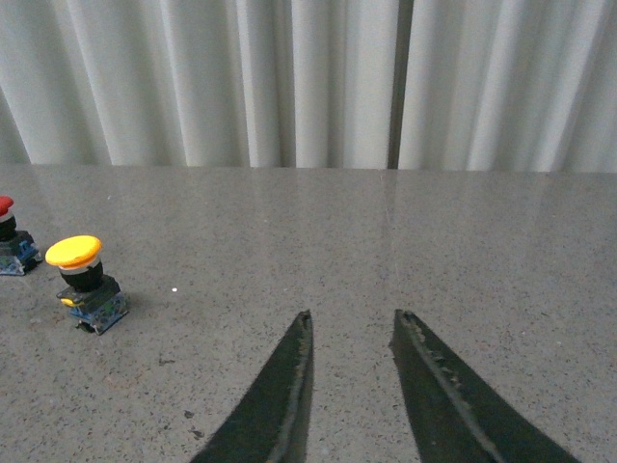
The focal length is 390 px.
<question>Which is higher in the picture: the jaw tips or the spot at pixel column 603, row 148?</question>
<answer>The spot at pixel column 603, row 148 is higher in the picture.</answer>
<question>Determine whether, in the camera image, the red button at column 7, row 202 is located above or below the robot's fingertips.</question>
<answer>In the camera image, the red button at column 7, row 202 is above the robot's fingertips.</answer>
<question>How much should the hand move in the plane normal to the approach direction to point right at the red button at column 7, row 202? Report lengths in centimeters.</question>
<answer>Aligning the claw with the red button at column 7, row 202 in the end effector's frame takes 30.7 cm to the left and 8.9 cm down.</answer>
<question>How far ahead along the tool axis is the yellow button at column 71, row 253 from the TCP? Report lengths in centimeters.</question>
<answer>The yellow button at column 71, row 253 is 17.0 cm ahead.</answer>
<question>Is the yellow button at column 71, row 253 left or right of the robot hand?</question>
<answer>The answer is left.</answer>
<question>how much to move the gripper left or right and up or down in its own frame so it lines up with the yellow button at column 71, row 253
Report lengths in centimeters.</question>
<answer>You'd move 19.0 cm to the left and 8.8 cm down.</answer>
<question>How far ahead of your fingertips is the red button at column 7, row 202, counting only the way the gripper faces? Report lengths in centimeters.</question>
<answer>It's 26.5 cm.</answer>
